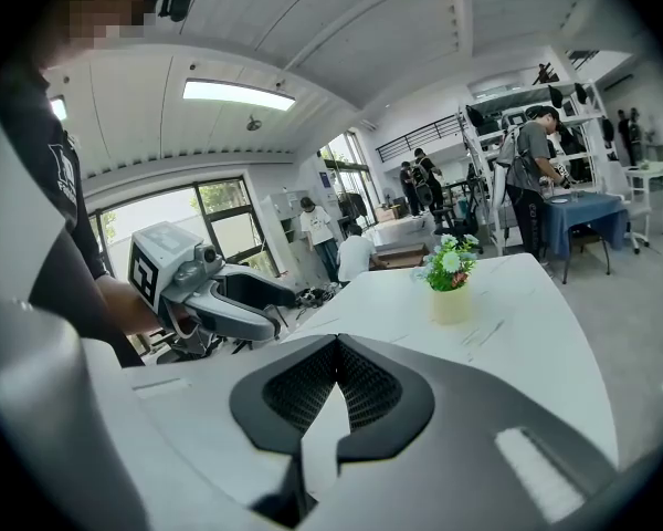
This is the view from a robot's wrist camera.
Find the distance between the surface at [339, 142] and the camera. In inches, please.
189.1 in
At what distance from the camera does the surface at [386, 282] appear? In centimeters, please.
62.7 cm
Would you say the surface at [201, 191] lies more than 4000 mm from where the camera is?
no
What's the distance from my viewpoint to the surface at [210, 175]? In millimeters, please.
2278 mm
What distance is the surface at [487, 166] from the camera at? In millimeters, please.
1230 mm
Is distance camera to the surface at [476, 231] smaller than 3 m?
yes
